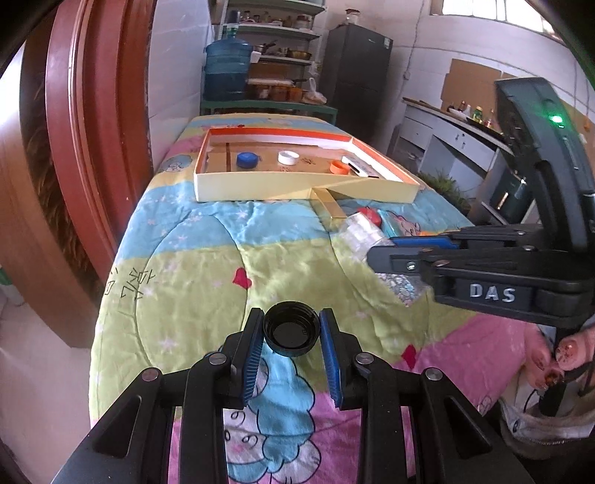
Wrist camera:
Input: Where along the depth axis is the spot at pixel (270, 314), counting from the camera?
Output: In this image, the depth of the spot at pixel (270, 314) is roughly 11.6cm.
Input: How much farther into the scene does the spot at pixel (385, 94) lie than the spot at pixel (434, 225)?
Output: Along the depth axis, the spot at pixel (385, 94) lies beyond the spot at pixel (434, 225) by 170.5cm.
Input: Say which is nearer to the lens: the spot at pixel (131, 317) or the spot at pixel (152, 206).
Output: Of the spot at pixel (131, 317) and the spot at pixel (152, 206), the one in front from the camera's view is the spot at pixel (131, 317).
